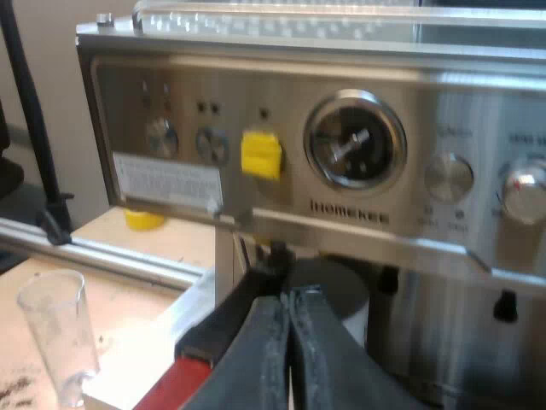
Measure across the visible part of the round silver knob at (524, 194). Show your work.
True span ≈ 2.3 cm
Edges: (524, 165), (524, 223)
Span in the image = 223 − 165 = 58 px
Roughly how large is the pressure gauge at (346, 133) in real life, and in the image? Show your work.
True span ≈ 4.8 cm
Edges: (318, 105), (393, 181)
Span in the image = √((393 − 318)² + (181 − 105)²) = 107 px
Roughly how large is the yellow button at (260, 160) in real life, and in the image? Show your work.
True span ≈ 2.2 cm
Edges: (259, 176), (263, 131)
Span in the image = √((263 − 259)² + (176 − 131)²) = 45 px
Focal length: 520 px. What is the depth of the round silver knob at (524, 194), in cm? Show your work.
Depth = focal length × true span / span in the image = 520 × 2.3 / 58 = 20.6 cm
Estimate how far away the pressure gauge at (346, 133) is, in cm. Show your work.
Depth = focal length × true span / span in the image = 520 × 4.8 / 107 = 23.3 cm
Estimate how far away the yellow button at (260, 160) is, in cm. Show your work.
Depth = focal length × true span / span in the image = 520 × 2.2 / 45 = 25.4 cm
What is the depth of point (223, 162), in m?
0.269
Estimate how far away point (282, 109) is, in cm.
24.2
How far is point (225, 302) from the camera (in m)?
0.274
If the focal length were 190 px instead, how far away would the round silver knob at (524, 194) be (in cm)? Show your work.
Depth = focal length × true span / span in the image = 190 × 2.3 / 58 = 7.5 cm
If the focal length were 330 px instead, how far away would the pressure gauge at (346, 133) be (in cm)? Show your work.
Depth = focal length × true span / span in the image = 330 × 4.8 / 107 = 14.8 cm
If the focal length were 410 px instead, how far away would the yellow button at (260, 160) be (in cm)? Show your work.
Depth = focal length × true span / span in the image = 410 × 2.2 / 45 = 20.0 cm
